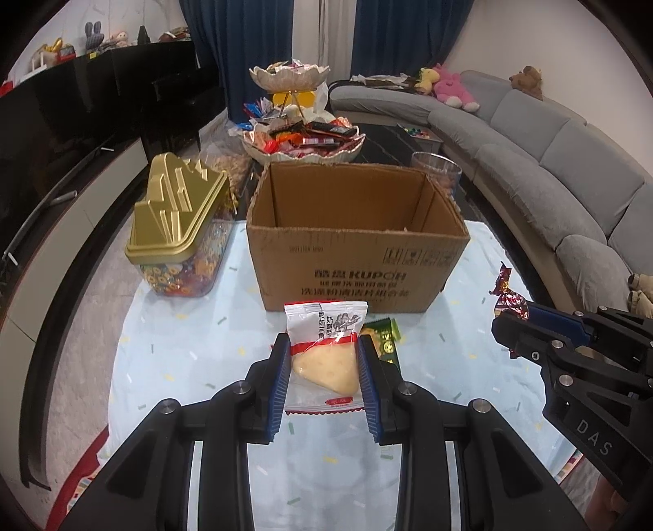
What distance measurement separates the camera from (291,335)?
11.9 centimetres

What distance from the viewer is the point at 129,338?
29.5 cm

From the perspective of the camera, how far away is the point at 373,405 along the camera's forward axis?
0.078 metres

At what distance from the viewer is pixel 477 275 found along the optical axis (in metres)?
0.402

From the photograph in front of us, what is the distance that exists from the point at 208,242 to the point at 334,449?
325 mm

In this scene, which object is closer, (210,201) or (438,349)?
(438,349)

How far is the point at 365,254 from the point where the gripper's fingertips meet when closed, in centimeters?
13.9

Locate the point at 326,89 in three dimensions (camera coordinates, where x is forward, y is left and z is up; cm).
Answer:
(64.0, -0.8, 60.1)

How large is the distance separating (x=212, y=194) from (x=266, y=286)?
18.7 cm

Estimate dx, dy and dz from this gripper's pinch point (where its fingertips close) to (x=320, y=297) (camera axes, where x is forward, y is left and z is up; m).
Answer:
(0.183, 0.003, 0.009)

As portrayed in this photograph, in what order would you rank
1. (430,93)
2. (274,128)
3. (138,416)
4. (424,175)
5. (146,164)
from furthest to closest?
(430,93) → (146,164) → (274,128) → (424,175) → (138,416)

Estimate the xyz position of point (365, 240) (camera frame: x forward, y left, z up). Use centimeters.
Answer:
(23.6, -4.0, 3.5)

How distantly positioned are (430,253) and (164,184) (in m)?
0.347

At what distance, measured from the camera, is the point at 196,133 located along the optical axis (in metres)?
1.584

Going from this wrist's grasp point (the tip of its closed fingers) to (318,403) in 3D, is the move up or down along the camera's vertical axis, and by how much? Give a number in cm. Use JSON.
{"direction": "down", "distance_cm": 2.6}

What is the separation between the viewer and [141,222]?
0.260m

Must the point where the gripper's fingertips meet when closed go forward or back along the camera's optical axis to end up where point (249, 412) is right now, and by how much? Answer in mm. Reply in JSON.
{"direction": "back", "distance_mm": 60}

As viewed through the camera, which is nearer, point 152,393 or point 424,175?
point 152,393

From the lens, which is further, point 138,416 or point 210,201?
point 210,201

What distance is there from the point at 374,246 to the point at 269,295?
0.146m

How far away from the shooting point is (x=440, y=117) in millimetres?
1372

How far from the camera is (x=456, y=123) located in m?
1.220

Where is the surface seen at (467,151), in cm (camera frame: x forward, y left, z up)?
(114.0, -83.1, 72.4)

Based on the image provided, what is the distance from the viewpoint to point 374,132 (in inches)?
34.12

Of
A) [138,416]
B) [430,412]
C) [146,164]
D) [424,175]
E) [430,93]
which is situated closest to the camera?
[430,412]

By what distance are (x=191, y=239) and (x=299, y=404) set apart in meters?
0.266

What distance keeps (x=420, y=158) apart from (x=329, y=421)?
462mm
